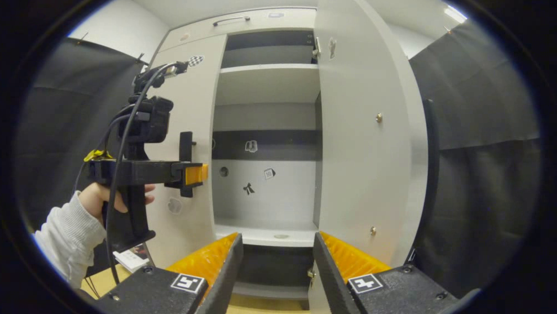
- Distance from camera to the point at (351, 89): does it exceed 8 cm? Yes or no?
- Yes.
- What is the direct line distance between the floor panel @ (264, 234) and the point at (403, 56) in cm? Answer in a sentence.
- It comes to 49 cm.
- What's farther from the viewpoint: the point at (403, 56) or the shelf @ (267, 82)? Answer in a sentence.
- The shelf @ (267, 82) is deeper.
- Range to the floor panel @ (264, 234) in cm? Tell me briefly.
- 43 cm from the camera.
